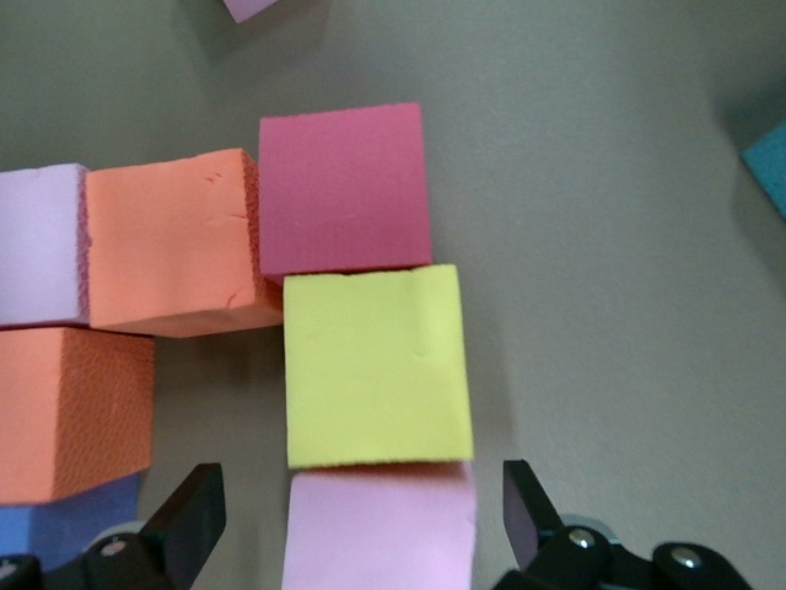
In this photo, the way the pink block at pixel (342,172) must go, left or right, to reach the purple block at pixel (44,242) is left.
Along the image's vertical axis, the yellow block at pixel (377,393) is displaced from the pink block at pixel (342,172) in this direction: down.
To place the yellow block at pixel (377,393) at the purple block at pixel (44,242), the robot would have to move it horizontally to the left in the image.
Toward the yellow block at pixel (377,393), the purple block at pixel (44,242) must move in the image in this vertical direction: down.
